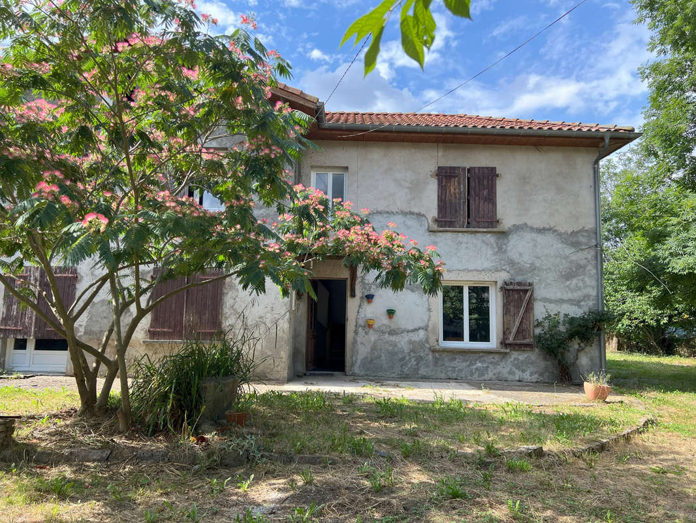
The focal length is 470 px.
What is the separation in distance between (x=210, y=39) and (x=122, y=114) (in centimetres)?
121

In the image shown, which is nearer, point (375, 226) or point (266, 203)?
point (266, 203)

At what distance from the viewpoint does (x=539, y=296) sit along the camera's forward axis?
32.3 ft

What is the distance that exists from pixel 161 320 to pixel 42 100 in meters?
5.15

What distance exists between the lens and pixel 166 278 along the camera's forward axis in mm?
5590

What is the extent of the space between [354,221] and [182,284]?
14.9 feet

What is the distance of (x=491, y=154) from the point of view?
1019cm

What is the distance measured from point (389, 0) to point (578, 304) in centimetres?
1009

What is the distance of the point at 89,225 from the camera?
11.1ft

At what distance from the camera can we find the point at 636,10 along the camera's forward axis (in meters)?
11.1

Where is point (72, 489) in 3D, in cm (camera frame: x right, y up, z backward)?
(-204, -169, -347)

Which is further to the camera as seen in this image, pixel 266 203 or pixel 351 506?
pixel 266 203

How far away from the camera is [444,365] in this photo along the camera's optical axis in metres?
9.68

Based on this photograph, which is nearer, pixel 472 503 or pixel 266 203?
pixel 472 503

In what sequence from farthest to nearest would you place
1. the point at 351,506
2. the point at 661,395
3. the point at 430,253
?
1. the point at 661,395
2. the point at 430,253
3. the point at 351,506

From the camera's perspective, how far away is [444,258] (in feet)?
32.4

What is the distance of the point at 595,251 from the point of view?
994cm

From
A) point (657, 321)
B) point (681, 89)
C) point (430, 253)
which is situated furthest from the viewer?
point (657, 321)

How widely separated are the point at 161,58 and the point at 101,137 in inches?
69.2

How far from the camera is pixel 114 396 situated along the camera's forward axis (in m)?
6.25

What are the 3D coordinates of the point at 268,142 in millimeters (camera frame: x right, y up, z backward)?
(-763, 1131, -4480)

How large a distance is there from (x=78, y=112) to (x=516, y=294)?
27.3 ft

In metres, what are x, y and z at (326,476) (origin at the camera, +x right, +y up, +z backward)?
(-0.17, -1.76, -3.85)
